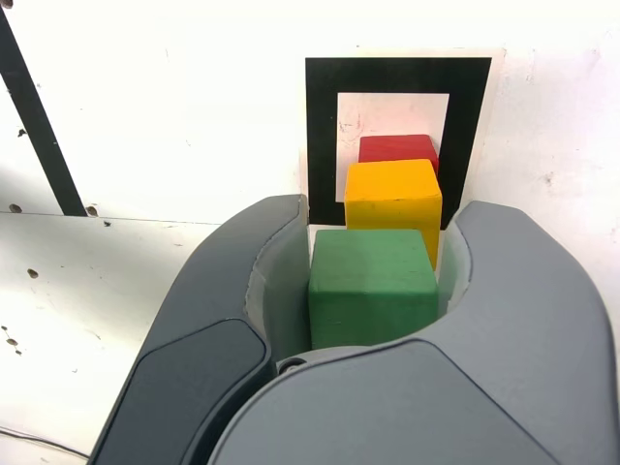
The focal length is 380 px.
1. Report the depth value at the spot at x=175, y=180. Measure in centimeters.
25.8 cm
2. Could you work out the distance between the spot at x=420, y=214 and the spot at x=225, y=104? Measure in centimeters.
13.8 cm
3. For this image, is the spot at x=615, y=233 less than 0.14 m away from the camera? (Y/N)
N
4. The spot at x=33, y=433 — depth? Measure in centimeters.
49.6 cm
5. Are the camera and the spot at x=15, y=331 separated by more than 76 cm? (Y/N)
N
